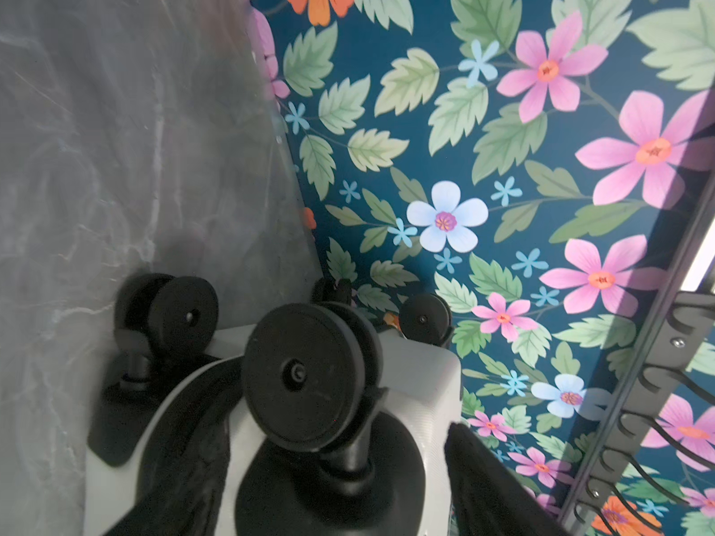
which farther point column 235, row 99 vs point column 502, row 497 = Point column 235, row 99.
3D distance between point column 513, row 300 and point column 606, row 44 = 25.0 centimetres.
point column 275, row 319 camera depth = 12.9 centimetres.
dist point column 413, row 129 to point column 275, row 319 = 26.9 centimetres.
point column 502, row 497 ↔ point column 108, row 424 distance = 22.0 centimetres.
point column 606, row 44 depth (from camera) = 23.7 centimetres.
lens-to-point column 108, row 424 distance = 17.6 centimetres.
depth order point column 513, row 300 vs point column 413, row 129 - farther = Point column 513, row 300.
